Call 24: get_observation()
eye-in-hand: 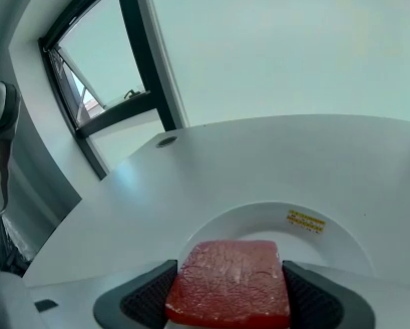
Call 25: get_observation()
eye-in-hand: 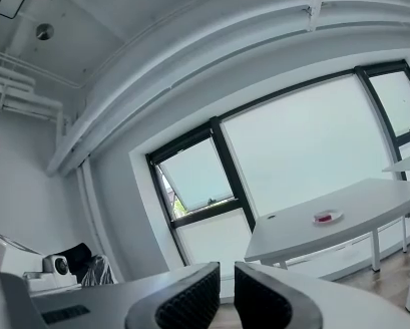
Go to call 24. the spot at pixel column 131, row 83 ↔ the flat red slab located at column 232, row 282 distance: 123.5 cm
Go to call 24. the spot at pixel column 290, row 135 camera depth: 26.8 cm
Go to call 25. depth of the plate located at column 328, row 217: 48.3 cm
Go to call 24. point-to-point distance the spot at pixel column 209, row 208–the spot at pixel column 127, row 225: 10.7 cm
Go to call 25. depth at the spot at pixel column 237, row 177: 136.0 cm
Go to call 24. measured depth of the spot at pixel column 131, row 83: 98.6 cm
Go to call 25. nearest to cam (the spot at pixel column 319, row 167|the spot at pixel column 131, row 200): the spot at pixel column 319, row 167
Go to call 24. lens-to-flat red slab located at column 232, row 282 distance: 6.7 cm
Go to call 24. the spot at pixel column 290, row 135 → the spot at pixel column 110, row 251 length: 34.1 cm
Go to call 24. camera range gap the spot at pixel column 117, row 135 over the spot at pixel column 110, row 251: 91.9 cm
